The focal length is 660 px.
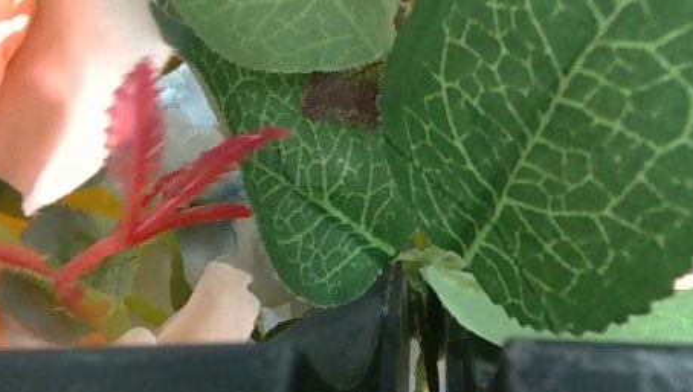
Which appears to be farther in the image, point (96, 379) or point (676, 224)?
point (676, 224)

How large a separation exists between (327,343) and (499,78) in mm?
40

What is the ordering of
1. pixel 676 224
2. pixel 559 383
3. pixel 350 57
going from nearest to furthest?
pixel 559 383 → pixel 676 224 → pixel 350 57

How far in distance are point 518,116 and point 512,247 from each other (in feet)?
0.066

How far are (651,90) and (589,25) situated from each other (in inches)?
0.40

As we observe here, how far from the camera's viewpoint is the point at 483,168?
0.090 meters

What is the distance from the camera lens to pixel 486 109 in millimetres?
85

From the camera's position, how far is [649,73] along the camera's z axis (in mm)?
70

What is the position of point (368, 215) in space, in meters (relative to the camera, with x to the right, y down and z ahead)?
(0.004, 0.003, 0.110)

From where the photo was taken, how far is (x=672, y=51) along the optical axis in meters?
0.067

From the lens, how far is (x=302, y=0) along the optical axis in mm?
93

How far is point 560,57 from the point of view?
0.075m

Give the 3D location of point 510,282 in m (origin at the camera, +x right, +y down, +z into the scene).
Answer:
(0.024, 0.013, 0.095)

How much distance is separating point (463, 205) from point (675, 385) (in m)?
0.064

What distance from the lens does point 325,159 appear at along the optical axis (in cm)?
10.8

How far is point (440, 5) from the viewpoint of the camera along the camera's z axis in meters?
0.083

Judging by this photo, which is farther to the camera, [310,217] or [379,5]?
[310,217]

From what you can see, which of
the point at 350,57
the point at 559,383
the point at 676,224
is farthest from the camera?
the point at 350,57

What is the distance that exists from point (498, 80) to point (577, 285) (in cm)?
3.0

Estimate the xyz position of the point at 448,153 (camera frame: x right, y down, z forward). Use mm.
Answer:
(15, -6, 93)

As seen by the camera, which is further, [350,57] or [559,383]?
[350,57]

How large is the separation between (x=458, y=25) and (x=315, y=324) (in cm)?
4.5

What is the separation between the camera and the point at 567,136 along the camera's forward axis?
79 millimetres
